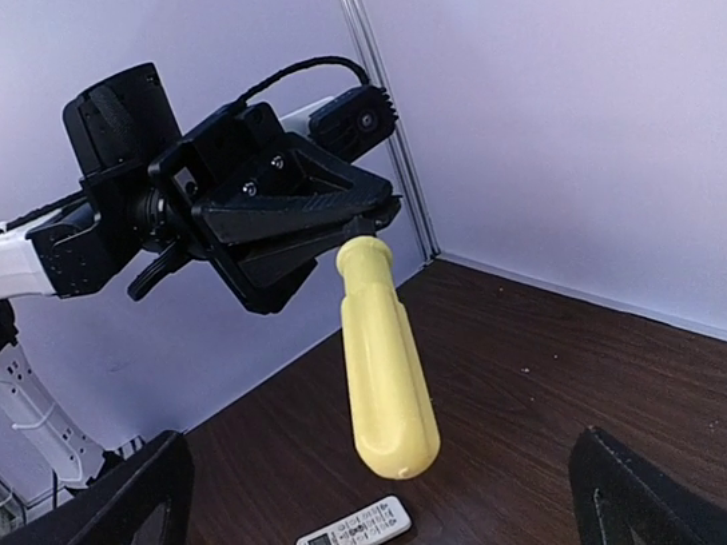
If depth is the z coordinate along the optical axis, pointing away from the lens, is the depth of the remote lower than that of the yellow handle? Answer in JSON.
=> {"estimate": "no"}
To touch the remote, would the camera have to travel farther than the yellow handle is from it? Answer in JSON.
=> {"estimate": "yes"}
